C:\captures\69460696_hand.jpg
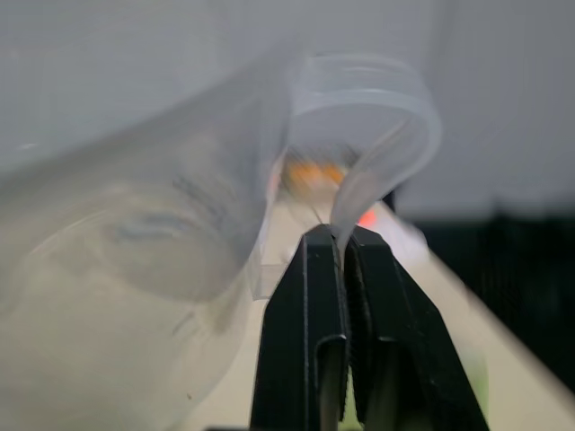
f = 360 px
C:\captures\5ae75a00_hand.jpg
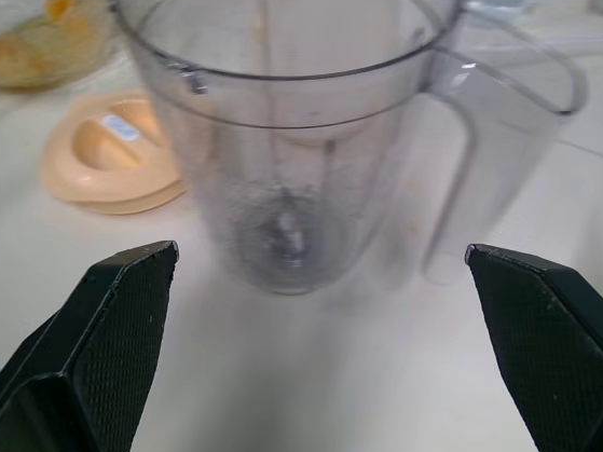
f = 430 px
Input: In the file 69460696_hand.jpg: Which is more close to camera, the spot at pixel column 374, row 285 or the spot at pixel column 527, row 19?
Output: The spot at pixel column 374, row 285
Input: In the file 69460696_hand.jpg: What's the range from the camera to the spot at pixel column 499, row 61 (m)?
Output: Roughly 0.821 m
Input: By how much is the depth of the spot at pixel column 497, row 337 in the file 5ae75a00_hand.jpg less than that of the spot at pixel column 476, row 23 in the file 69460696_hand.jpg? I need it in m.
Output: 0.706 m
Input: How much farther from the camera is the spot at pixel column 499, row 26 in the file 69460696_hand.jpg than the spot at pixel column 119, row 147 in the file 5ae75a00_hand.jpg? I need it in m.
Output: 0.472 m
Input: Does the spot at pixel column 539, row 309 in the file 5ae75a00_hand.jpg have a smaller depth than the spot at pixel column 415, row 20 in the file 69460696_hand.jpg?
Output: Yep
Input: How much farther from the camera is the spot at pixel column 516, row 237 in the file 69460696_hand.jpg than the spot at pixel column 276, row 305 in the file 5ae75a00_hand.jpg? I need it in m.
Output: 0.593 m
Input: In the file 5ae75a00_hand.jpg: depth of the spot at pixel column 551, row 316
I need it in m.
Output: Roughly 0.070 m
